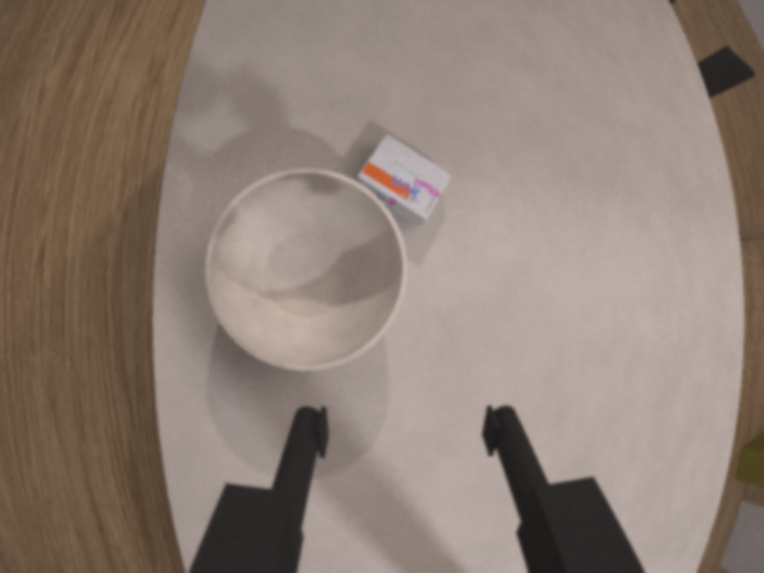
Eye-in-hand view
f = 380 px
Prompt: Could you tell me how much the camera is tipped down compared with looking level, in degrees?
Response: 78

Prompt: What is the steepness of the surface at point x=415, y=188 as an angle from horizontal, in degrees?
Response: 0

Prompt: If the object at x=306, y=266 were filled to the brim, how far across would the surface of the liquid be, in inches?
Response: 5.0

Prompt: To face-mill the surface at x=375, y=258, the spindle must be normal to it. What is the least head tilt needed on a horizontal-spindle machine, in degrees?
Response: 36

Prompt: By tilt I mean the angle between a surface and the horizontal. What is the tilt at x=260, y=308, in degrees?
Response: 44

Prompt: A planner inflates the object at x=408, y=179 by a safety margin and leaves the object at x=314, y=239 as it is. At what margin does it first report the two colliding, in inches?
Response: 0.9

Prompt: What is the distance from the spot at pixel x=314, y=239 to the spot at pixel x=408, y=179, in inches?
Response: 3.5

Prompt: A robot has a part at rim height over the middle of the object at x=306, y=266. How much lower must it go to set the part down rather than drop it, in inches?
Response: 2.1

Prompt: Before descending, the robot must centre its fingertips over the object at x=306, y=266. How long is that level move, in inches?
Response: 3.3

